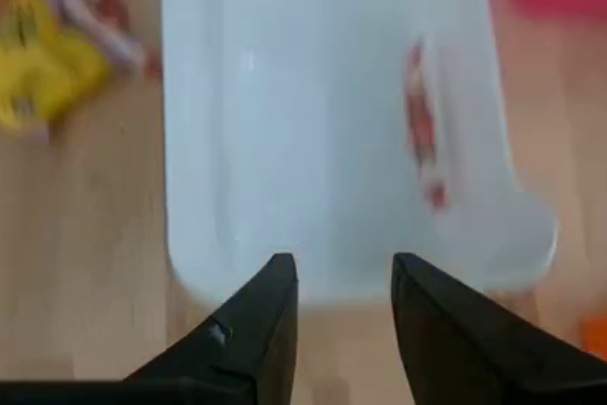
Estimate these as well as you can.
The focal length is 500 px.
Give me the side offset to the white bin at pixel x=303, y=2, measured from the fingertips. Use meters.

Left by 0.014 m.

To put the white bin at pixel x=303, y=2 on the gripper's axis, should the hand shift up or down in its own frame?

Up.

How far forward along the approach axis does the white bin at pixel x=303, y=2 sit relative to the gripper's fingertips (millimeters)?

193 mm.

